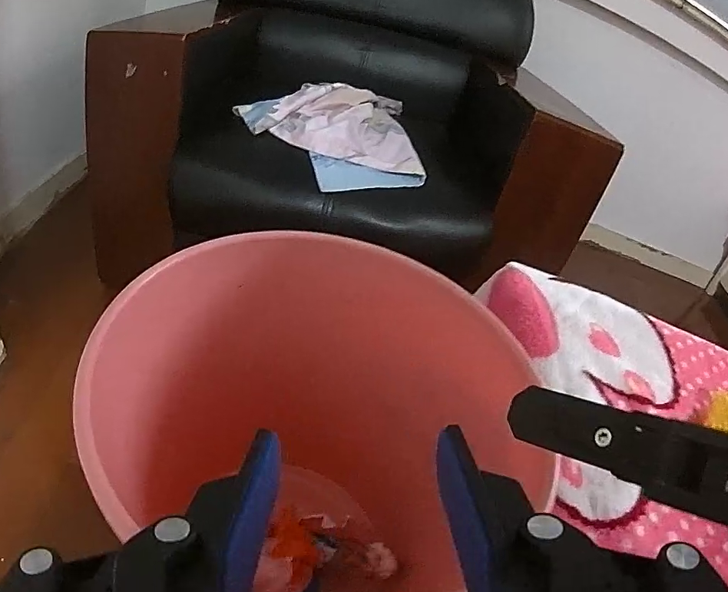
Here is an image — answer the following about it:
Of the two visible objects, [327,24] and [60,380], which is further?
[327,24]

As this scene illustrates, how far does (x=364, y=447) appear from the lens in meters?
0.33

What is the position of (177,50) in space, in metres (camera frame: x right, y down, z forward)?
(-0.279, -0.374, 0.606)

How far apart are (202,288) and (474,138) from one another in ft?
2.64

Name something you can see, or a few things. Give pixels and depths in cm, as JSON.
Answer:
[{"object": "black armchair", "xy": [357, 108], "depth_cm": 86.6}, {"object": "pink bin", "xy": [303, 438], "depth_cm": 34.7}]

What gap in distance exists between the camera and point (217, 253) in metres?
0.25

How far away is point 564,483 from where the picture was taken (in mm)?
214

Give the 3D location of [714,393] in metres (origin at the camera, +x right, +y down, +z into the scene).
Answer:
(0.297, 0.078, 0.314)

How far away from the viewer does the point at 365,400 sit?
310 millimetres

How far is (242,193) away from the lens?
70.6 centimetres

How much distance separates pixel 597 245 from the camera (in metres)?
1.65

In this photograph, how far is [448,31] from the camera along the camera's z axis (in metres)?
1.04

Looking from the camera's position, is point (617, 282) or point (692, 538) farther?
point (617, 282)

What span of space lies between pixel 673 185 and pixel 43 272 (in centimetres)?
196.8

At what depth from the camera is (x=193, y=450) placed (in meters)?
0.28

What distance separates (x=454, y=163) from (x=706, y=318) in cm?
135.5

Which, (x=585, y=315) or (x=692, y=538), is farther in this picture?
(x=585, y=315)

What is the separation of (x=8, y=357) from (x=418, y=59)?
1101 mm
